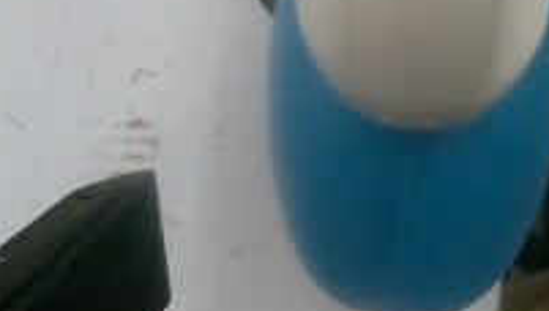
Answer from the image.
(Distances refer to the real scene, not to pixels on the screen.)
The estimated distance from point (132, 159) to point (230, 58) is 0.090 m.
In camera coordinates, point (61, 126) has a depth of 0.410 m.
Seen from the camera, point (266, 28) lies at a depth of 0.392 m.
The distance between the lens and point (228, 263) is 0.378 m.
From the lens, point (132, 159) is about 0.398 m away.
Point (269, 192) is at a depth of 0.379 m.
